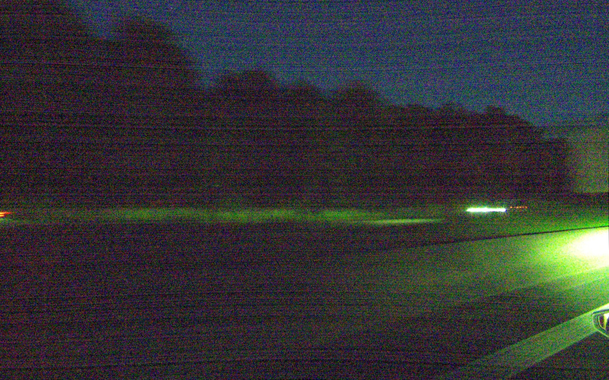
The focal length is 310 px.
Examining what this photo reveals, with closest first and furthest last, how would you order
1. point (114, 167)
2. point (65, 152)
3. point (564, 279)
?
point (564, 279) < point (114, 167) < point (65, 152)

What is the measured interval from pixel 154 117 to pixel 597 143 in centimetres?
2365

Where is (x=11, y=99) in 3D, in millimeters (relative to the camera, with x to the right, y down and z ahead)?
(-19433, -5876, 20585)

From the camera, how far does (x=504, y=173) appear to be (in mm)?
44477

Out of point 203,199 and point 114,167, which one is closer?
point 114,167

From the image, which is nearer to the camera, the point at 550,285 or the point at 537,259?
the point at 550,285

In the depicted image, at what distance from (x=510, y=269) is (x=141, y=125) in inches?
962

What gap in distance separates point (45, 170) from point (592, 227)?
2720cm

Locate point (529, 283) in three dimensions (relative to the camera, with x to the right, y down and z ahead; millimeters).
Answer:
(3686, 1455, 5162)

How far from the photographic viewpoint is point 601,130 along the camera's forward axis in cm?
1071

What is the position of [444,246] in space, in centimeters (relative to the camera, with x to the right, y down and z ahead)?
(193, 73, 437)

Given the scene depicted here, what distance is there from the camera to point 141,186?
2210 cm

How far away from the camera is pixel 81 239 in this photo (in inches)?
105

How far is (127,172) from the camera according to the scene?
2112cm

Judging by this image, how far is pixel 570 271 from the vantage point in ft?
19.6

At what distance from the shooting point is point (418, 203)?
36.2m

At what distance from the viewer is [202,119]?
2523 centimetres

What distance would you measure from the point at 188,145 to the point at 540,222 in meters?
23.7

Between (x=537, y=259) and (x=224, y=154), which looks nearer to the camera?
(x=537, y=259)

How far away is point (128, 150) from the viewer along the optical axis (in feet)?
70.6

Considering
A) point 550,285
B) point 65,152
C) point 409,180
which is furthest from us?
point 409,180

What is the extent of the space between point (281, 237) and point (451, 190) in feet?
133

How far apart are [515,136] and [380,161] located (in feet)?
74.4
